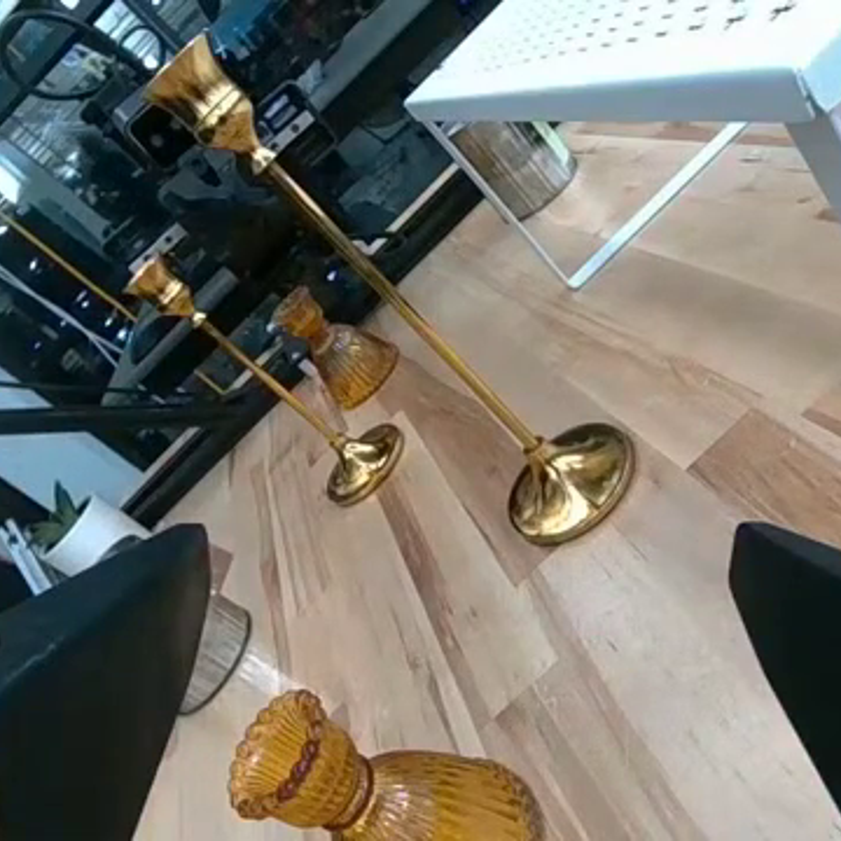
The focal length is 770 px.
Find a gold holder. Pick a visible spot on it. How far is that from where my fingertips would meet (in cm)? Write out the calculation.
Where the fingertips would meet: at (492, 552), depth ≈ 10.9 cm
Gold holder: at (573, 480), depth ≈ 34.9 cm
Forward = object depth - fingertip depth = 34.9 - 10.9 = 24.0 cm
Right of the fingertips ≈ 6.1 cm
Down from the fingertips ≈ 0.8 cm
Total distance = √(forward² + right² + down²) = √(24.0² + 6.1² + 0.8²) = 24.8 cm
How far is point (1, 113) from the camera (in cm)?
304.3
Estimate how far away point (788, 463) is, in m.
0.285
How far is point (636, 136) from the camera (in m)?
0.585
